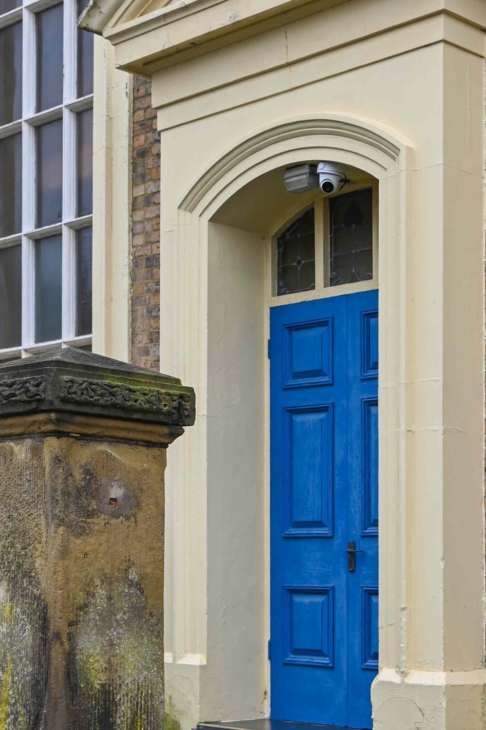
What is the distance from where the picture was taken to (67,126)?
33.9 feet

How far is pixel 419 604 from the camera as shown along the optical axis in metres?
7.11

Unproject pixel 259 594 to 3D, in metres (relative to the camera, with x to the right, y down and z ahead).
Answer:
(0.10, 1.37, 8.61)

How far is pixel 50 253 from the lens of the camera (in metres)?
10.6

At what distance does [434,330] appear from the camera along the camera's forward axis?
23.4 ft

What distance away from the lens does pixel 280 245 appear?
29.1 feet

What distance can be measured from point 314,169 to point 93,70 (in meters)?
2.67

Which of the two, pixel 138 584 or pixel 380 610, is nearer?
pixel 138 584

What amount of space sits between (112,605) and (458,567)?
8.00ft

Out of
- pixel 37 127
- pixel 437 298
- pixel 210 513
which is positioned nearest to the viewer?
pixel 437 298

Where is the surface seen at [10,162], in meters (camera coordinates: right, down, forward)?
(-1.78, -1.55, 11.02)

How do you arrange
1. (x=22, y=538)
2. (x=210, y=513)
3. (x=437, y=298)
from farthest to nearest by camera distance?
(x=210, y=513) > (x=437, y=298) > (x=22, y=538)

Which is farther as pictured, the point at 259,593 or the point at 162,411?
the point at 259,593

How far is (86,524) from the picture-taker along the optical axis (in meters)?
5.16

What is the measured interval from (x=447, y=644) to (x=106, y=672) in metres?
2.38

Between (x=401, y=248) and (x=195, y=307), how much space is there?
5.57 ft

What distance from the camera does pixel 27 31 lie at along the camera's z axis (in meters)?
10.7

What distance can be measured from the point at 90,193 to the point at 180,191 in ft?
5.30

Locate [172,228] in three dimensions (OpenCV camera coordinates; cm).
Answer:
(-43, -84, 882)

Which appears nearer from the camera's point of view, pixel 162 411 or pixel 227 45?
pixel 162 411

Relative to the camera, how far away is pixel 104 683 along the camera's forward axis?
5148 millimetres

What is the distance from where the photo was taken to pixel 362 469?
805 cm

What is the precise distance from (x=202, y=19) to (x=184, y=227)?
124 centimetres
